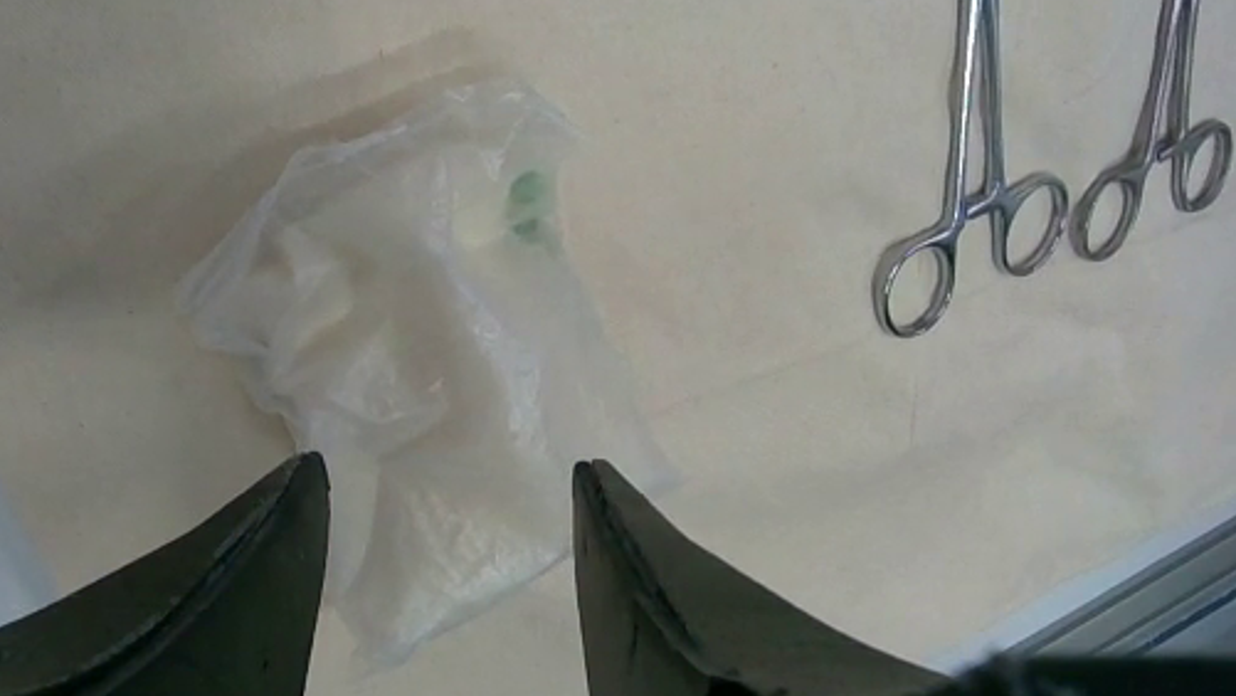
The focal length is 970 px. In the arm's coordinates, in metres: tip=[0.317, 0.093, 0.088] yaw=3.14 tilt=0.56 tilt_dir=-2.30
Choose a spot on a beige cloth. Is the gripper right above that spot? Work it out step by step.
Beige cloth: at (50, 8)
Going straight down, the gripper lands at: (372, 356)
Gap right in the image ≈ -0.046 m
Gap up in the image ≈ 0.063 m
Image right, in the arm's axes = (cos(yaw), sin(yaw)) = (cos(3.14), sin(3.14)) = (-1.000, 0.002)
Image up, in the arm's axes = (-sin(yaw), cos(yaw)) = (-0.002, -1.000)
Move = gap right × image right + gap up × image up = -0.046 × (-1.000, 0.002) + 0.063 × (-0.002, -1.000) = (0.046, -0.063) m
Goal = tip + move = (0.317, 0.093) + (0.046, -0.063) = (0.363, 0.030) m
Length of the move = √(0.046² + (-0.063)²) = 0.078 m
Lined up (within 0.02 m)? 0.078 ≥ 0.02, so no
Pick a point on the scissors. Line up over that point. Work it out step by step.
Scissors: at (997, 196)
Going straight down, the gripper lands at: (372, 356)
Gap right in the image ≈ 0.190 m
Gap up in the image ≈ 0.002 m
Image right, in the arm's axes = (cos(yaw), sin(yaw)) = (cos(3.14), sin(3.14)) = (-1.000, 0.002)
Image up, in the arm's axes = (-sin(yaw), cos(yaw)) = (-0.002, -1.000)
Move = gap right × image right + gap up × image up = 0.190 × (-1.000, 0.002) + 0.002 × (-0.002, -1.000) = (-0.190, -0.002) m
Goal = tip + move = (0.317, 0.093) + (-0.190, -0.002) = (0.127, 0.091) m
Length of the move = √((-0.190)² + (-0.002)²) = 0.190 m
Lined up already (within 0.02 m)? 0.190 ≥ 0.02, so no
